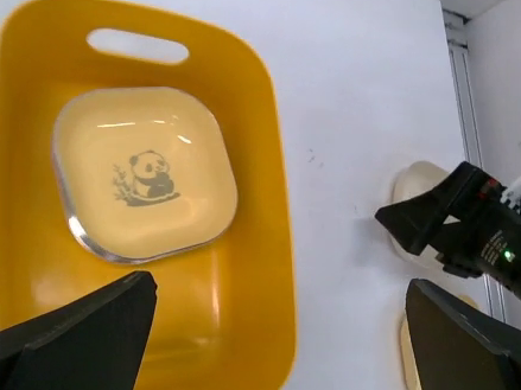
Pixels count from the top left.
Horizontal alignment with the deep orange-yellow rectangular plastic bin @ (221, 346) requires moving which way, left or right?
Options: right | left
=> left
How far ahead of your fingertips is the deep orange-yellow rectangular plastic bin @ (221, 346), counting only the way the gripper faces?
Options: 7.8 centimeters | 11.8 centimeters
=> 11.8 centimeters
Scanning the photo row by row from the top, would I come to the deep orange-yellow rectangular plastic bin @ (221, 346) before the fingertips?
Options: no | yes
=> no
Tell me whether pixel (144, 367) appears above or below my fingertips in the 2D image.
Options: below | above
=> below
